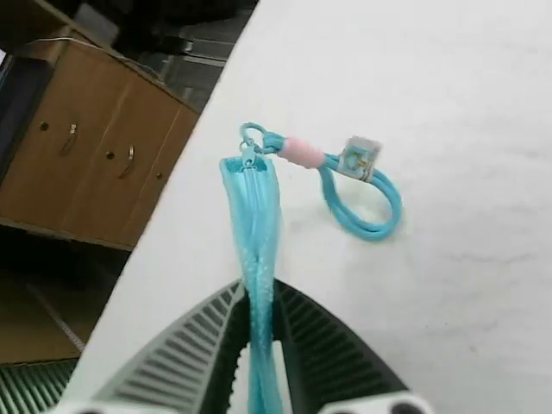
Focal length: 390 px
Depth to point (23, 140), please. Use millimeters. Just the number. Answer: 1014
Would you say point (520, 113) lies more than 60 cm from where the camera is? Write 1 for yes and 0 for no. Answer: 0
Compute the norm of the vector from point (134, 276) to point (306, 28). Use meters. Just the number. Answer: 0.278
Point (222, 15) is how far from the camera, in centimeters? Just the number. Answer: 161.7
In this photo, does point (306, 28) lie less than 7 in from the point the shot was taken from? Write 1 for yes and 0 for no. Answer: 0
